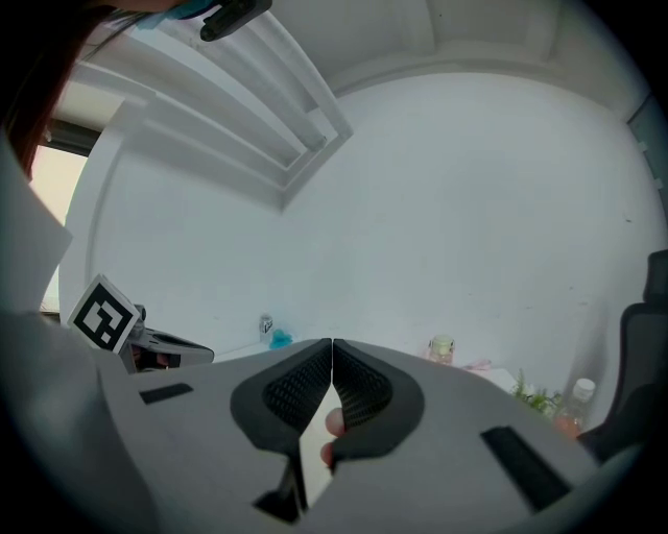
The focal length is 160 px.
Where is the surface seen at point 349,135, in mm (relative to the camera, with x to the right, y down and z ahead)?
(85, -793, 805)

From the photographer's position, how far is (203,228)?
589mm

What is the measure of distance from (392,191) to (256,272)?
2.727 ft

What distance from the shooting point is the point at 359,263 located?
0.73m

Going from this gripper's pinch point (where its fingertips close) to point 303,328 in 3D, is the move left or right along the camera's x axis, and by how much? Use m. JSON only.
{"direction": "left", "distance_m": 0.176}

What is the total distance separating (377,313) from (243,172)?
104.1cm

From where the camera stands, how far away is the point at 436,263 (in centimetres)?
57.3

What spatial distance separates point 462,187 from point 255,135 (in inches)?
46.36

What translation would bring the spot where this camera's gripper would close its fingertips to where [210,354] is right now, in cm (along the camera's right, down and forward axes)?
(-17.5, 7.8, 6.9)

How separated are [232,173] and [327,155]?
1.875ft

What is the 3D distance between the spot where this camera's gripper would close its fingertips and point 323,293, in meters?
0.71

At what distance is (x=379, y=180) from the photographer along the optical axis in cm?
71.1

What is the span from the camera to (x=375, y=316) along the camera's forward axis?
2.212ft

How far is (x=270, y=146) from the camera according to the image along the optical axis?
2.882 feet

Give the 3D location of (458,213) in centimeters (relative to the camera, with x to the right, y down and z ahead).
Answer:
(50.9, -21.1, 53.7)

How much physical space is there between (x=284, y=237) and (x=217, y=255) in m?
0.42

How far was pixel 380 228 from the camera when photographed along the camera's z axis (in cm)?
69.4

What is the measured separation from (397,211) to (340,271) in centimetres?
38.8

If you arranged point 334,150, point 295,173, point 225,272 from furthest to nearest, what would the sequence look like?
point 295,173
point 334,150
point 225,272

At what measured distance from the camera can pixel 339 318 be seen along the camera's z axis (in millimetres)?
755

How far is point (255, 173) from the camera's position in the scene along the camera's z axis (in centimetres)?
83.4

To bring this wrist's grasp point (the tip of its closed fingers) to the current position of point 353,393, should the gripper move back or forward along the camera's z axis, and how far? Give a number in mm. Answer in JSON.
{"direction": "back", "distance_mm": 27}

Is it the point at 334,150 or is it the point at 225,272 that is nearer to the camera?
the point at 225,272

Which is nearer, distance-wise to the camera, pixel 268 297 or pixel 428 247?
pixel 428 247

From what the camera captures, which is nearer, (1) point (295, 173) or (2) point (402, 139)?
(2) point (402, 139)

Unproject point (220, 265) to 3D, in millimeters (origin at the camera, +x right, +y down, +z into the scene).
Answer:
(-551, 5, 663)

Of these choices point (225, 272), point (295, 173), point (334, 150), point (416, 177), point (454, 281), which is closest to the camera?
point (454, 281)
